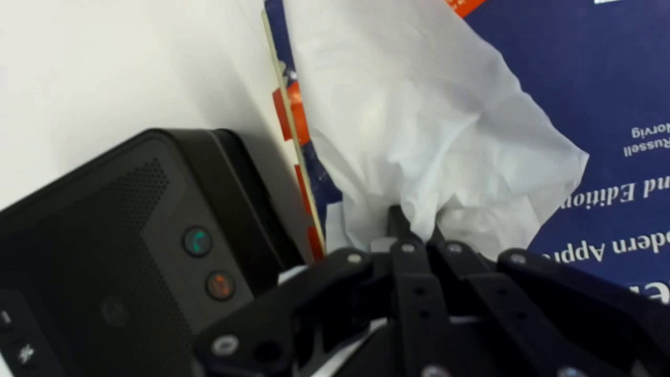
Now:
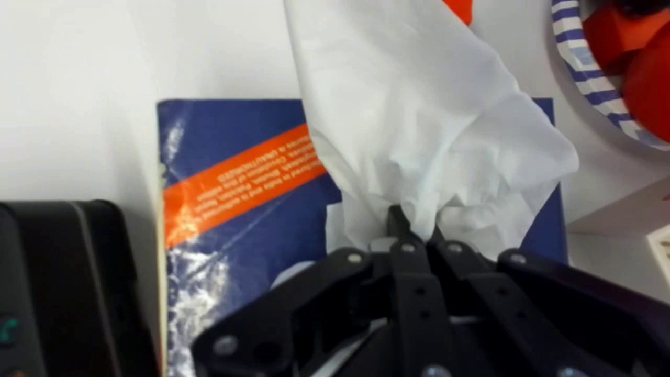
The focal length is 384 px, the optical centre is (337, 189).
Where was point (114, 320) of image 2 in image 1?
[269, 231]
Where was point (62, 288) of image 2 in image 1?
[227, 203]
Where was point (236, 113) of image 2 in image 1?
out of view
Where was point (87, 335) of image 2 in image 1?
[256, 243]
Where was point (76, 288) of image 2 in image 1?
[235, 204]
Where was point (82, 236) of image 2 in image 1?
[224, 159]
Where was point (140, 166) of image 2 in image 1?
[248, 89]
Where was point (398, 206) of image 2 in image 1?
moved
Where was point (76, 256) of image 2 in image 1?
[225, 177]
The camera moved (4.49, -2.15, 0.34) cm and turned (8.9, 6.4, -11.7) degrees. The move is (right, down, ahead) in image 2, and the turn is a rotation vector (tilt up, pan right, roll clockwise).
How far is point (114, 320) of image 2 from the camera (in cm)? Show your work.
Same point in image 1: (269, 231)
Lens distortion: small
With the camera's turn undone = (269, 231) rotated by (-8.9, -6.4, 11.7) degrees = (207, 274)
Parallax in x = 207 − 114 = 93 px
Pixels from centre = 207 − 337 = -130 px
Depth = (focal length × move right − pixels from centre × move ahead) / parallax = (384 × 4.49 − (-130) × 0.34) / 93 = (1724.16 − (-44.2)) / 93 = 1768.36 / 93 = 19.0 cm
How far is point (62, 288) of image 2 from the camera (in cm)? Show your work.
Same point in image 1: (227, 203)
Lens distortion: small
With the camera's turn undone = (227, 203) rotated by (-8.9, -6.4, 11.7) degrees = (170, 236)
Parallax in x = 170 − 62 = 108 px
Pixels from centre = 170 − 337 = -167 px
Depth = (focal length × move right − pixels from centre × move ahead) / parallax = (384 × 4.49 − (-167) × 0.34) / 108 = (1724.16 − (-56.78)) / 108 = 1780.94 / 108 = 16.5 cm
